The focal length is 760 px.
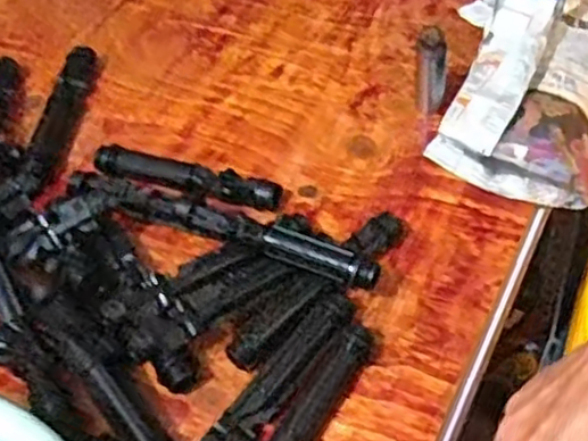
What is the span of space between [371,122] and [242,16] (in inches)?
7.65

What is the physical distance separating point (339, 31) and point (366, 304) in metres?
0.30

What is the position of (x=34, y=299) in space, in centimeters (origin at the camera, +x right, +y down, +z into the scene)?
(-15.7, 4.8, 50.6)

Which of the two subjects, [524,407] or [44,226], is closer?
[524,407]

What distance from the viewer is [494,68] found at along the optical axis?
0.55 metres

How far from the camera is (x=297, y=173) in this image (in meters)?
0.60

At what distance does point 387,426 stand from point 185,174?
24.7cm

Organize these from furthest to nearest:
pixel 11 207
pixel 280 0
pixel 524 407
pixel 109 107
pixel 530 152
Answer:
pixel 280 0 → pixel 109 107 → pixel 11 207 → pixel 530 152 → pixel 524 407

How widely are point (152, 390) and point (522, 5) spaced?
39.7cm

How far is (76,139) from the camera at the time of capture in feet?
2.16

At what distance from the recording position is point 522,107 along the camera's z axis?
0.54m

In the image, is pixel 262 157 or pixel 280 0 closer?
pixel 262 157

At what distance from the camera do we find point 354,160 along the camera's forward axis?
1.983 feet

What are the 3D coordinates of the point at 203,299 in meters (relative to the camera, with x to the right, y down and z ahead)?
(-0.056, 0.050, 0.505)

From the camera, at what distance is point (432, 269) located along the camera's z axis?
1.744 ft

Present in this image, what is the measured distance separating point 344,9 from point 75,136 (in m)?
0.27

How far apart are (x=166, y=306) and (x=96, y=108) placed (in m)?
0.25

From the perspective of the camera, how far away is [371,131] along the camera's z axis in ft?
2.04

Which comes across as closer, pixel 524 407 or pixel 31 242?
pixel 524 407

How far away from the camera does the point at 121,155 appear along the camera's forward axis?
24.13 inches

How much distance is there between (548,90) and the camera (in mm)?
556

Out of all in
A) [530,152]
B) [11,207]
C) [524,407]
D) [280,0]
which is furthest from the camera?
[280,0]

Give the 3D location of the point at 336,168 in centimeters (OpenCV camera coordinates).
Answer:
(3.4, -4.1, 60.1)
